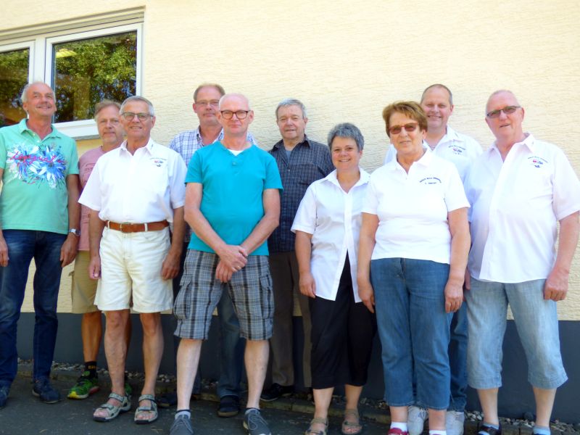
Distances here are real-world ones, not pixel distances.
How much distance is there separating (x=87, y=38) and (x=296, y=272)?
3399mm

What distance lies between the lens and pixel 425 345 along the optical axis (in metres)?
2.97

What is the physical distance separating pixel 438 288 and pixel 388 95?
182cm

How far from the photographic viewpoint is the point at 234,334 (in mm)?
3832

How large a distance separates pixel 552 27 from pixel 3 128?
164 inches

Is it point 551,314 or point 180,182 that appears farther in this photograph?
point 180,182

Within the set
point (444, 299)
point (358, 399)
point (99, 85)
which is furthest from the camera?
point (99, 85)

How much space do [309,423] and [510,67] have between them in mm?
2951

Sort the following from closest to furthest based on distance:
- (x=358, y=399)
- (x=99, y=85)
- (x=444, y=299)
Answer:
1. (x=444, y=299)
2. (x=358, y=399)
3. (x=99, y=85)

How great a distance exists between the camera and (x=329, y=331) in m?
3.26

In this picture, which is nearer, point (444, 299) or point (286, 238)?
point (444, 299)

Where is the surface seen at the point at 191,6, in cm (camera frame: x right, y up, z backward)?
(-91, 194, -479)

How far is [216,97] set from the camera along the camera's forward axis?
13.5 ft

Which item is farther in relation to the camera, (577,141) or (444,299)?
(577,141)

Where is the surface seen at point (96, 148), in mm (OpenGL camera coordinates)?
(-1615, 570, -4332)

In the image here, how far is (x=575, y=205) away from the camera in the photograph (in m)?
2.97

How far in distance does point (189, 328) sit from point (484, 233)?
190cm

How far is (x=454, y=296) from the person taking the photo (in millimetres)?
2924

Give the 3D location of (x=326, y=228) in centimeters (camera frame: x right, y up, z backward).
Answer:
(24, -7, -341)

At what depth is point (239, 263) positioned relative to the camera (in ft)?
10.6

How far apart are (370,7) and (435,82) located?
2.72 feet

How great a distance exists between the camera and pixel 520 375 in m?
3.70

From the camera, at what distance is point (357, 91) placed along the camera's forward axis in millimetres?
4234
